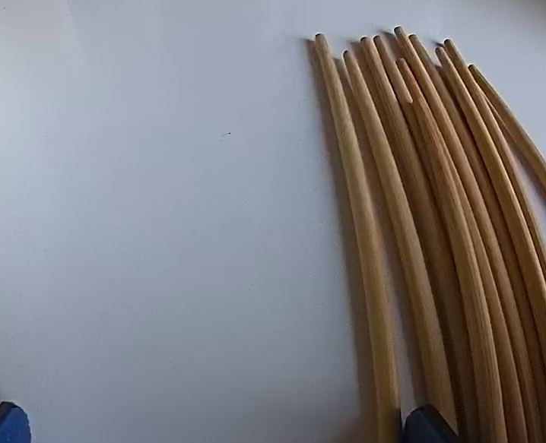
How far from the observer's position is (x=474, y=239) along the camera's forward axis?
14.1 centimetres

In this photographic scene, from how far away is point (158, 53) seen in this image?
0.569 feet

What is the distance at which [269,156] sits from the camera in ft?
0.502

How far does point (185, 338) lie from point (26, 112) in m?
0.105

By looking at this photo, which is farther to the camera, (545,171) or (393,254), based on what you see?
(545,171)

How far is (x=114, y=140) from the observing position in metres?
0.149

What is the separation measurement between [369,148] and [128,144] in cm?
8.2

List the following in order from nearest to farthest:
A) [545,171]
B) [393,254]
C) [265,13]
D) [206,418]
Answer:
1. [206,418]
2. [393,254]
3. [545,171]
4. [265,13]

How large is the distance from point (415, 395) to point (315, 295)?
0.133ft

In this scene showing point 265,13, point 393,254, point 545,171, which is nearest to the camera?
point 393,254

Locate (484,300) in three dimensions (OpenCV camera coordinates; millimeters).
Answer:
(63, 22, 127)

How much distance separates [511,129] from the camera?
17.5 cm

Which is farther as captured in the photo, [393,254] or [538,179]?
[538,179]

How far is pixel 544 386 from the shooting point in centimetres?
11.9

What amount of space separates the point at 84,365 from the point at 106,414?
15 mm

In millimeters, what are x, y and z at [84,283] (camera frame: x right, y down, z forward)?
(-53, 17, 124)

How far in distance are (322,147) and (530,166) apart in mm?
89

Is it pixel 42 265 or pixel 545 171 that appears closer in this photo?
pixel 42 265

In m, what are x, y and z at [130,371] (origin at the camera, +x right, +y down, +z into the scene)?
(-0.037, 0.039, 0.113)

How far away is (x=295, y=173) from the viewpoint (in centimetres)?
15.1

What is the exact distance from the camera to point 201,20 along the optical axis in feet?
0.611

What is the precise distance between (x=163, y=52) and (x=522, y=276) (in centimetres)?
15.5

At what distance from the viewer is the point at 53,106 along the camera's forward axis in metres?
0.155
